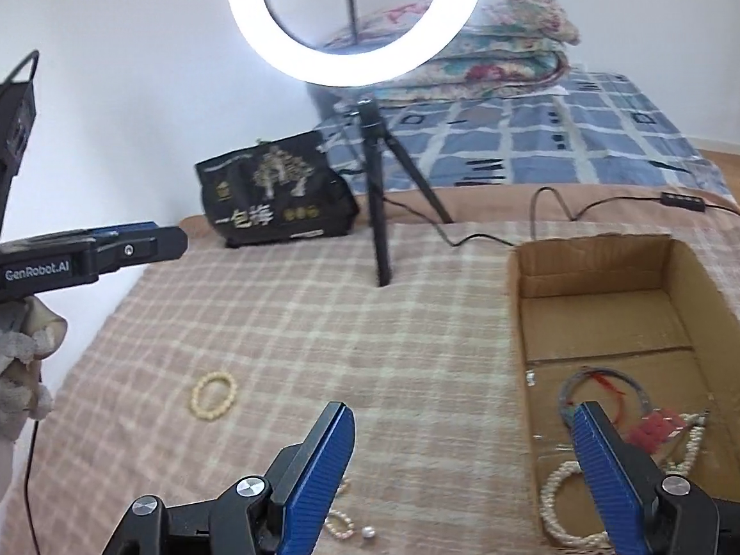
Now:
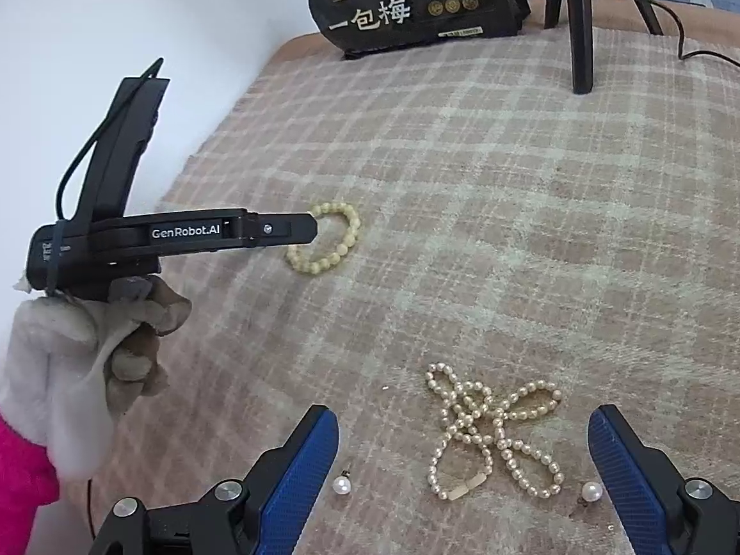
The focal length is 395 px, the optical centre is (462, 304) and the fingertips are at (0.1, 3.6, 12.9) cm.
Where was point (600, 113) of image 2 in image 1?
[386, 303]
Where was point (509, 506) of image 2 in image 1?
[327, 545]
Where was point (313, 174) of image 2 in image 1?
[205, 349]
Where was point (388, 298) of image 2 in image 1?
[255, 434]
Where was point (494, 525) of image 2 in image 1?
out of view
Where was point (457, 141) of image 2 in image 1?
[296, 329]
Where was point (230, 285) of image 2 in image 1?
[153, 424]
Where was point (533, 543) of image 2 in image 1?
out of view
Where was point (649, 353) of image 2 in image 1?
[399, 454]
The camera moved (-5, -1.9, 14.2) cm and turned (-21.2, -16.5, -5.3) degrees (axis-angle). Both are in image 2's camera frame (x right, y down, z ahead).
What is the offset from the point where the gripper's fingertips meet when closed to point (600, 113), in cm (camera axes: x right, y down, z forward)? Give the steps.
Same point in image 1: (386, 303)
Lens distortion: too large to triangulate
Depth: about 23.7 cm
Right of the camera: about 9.4 cm
Down from the camera: about -13.2 cm
Offset = (right, down, depth) - fingertips = (9.4, -13.2, 23.7) - (0.1, 3.6, 12.9) = (9.3, -16.8, 10.8) cm
Between the fingers? no
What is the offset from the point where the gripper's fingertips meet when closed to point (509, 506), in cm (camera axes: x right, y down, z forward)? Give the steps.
Same point in image 1: (327, 545)
Lens distortion: too large to triangulate
Depth: about 14.8 cm
Right of the camera: about 1.9 cm
Down from the camera: about 8.3 cm
Offset = (right, down, depth) - fingertips = (1.9, 8.3, 14.8) - (0.1, 3.6, 12.9) = (1.8, 4.7, 1.9) cm
Between the fingers? no
